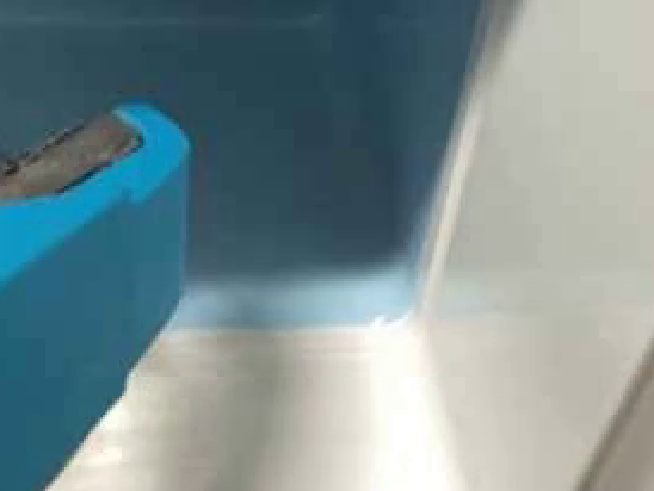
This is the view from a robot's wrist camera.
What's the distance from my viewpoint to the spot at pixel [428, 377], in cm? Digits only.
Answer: 23.7
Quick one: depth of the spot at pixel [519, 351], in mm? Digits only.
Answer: 183
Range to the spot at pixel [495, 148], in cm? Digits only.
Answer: 19.2
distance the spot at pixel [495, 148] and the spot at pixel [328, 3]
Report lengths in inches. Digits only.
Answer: 5.9
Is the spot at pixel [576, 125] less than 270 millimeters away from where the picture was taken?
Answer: Yes.
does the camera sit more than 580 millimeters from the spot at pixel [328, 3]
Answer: No.
